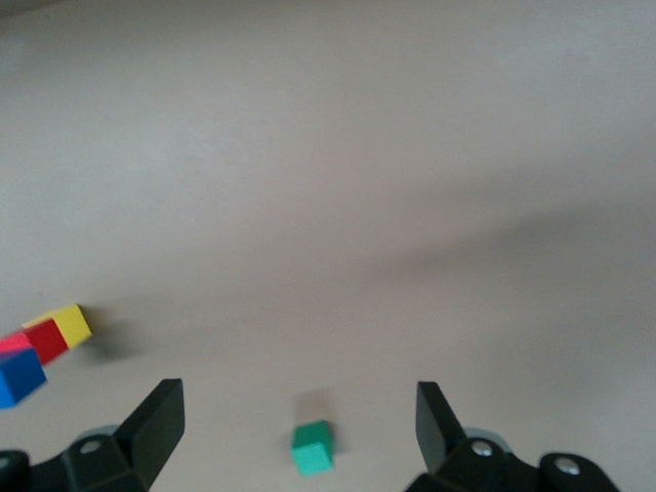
<question>is the point at (37, 62) further away than 90 cm from cam</question>
<answer>No</answer>
<question>please estimate depth for the point at (187, 176)
[centimeters] A rough figure will do. Answer in a sentence.</question>
<answer>I'd estimate 52 cm.</answer>
<question>Guess how far the point at (265, 472) is from the lens. [centimeters] A rough figure will do. Tell me briefly.</question>
<answer>Depth: 63 cm.</answer>
<question>How far away from the viewer does the point at (355, 243) sit? [centimeters] A rough figure will do. Tell me briefly.</question>
<answer>Roughly 53 cm from the viewpoint.</answer>
<question>Estimate depth: the point at (247, 243). [centimeters] A rough figure will do. Tell me briefly.</question>
<answer>Roughly 54 cm.</answer>
<question>Let me check the distance from the point at (247, 243) to the point at (355, 243). [centimeters] A rough figure will do. Tell me briefly.</question>
<answer>Just about 15 cm.</answer>
